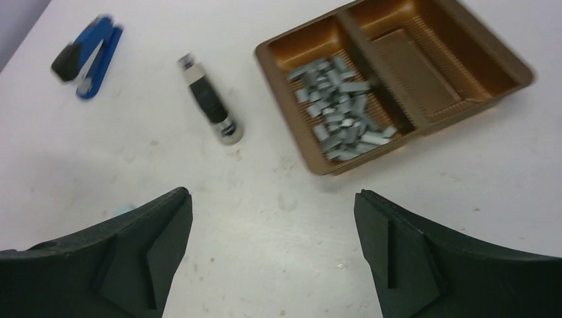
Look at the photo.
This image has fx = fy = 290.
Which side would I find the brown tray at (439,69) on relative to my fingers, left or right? Right
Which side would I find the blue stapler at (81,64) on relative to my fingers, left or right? Left
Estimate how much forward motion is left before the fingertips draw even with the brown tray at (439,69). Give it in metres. 0.231 metres
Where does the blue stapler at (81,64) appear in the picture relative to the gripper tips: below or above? Above
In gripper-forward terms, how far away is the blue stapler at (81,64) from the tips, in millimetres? 311 millimetres
